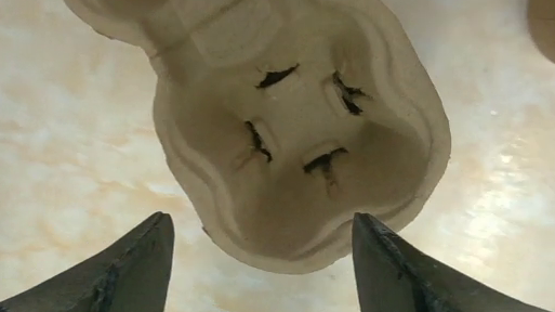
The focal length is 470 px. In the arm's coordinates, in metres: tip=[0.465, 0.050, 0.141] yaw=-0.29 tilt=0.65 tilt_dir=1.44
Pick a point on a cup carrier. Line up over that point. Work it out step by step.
Cup carrier: at (303, 122)
Where the gripper would land: (280, 167)
Offset right in the picture ≈ 0.010 m
Offset up in the picture ≈ 0.022 m
Picture right, in the arm's axes = (cos(yaw), sin(yaw)) = (cos(-0.29), sin(-0.29)) = (0.958, -0.286)
Picture up, in the arm's axes = (-sin(yaw), cos(yaw)) = (0.286, 0.958)
Move = offset right * picture right + offset up * picture up = 0.010 * (0.958, -0.286) + 0.022 * (0.286, 0.958) = (0.016, 0.018) m
New position = tip + move = (0.465, 0.050) + (0.016, 0.018) = (0.481, 0.068) m
Distance to move = sqrt(0.016^2 + 0.018^2) = 0.024 m
Lined up before the move (within 0.02 m)? 0.024 >= 0.02, so no
